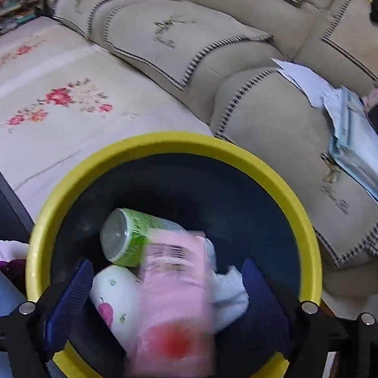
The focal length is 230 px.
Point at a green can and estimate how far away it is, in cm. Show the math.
Pixel: (130, 237)
Edges: (132, 267), (147, 214)
Size in the image = sqrt((147 - 132)**2 + (267 - 214)**2) = 55 px
Actual size ~ 5.1 cm
Distance from the camera = focal length * actual size / size in the image = 230 * 5.1 / 55 = 21.3 cm
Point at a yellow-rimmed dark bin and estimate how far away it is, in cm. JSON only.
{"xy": [77, 203], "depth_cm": 16.0}
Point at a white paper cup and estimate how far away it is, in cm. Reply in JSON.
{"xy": [117, 301], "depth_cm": 18.2}
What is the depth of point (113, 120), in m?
0.785
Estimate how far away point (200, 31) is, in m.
0.636
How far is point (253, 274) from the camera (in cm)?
10.0
